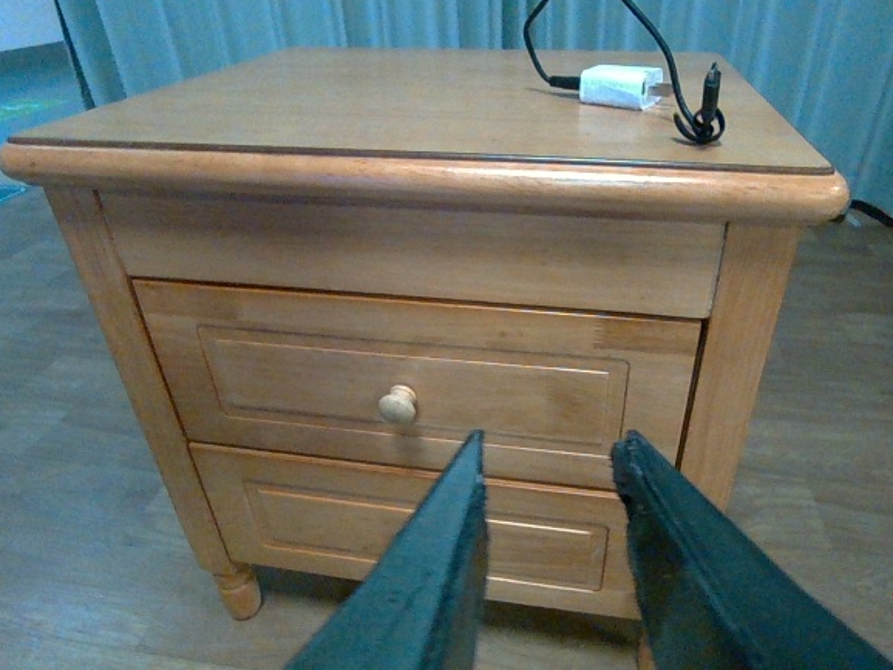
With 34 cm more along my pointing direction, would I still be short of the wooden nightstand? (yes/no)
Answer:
No.
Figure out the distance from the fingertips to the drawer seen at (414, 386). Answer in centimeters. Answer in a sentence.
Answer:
The gap is 31.9 cm.
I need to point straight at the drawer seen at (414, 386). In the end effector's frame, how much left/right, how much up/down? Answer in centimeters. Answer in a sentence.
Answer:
You'd move 6.0 cm left and 18.3 cm down.
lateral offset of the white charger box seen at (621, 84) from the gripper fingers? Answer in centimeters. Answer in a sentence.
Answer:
It comes to 7.7 cm right.
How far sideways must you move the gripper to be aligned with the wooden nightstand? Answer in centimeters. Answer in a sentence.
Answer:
It comes to 13.2 cm right.
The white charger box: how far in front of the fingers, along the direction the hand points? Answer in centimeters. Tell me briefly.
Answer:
34.7 cm.
